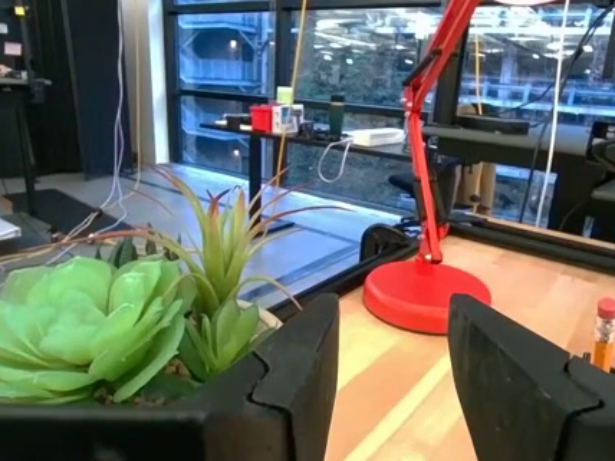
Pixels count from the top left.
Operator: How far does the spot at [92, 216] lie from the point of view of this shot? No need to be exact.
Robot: approx. 3.5 meters
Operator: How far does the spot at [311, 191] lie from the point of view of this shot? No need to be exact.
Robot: approx. 3.8 meters
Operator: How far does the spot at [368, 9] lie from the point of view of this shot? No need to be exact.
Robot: approx. 3.6 meters
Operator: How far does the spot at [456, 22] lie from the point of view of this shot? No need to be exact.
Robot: approx. 0.5 meters
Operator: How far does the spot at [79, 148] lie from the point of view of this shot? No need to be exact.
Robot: approx. 4.8 meters
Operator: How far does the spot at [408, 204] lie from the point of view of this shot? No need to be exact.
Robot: approx. 3.3 meters
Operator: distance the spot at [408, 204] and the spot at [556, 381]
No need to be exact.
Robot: approx. 3.3 meters
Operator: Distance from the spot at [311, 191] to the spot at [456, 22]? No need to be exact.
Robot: approx. 3.3 meters
